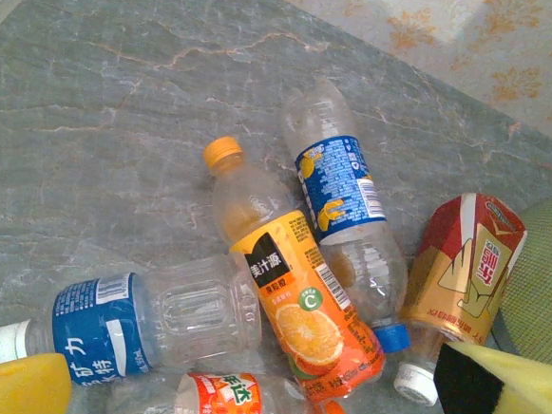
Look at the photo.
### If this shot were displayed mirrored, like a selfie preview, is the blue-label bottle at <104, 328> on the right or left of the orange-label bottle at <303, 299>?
right

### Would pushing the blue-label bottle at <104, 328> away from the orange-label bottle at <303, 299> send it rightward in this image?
no

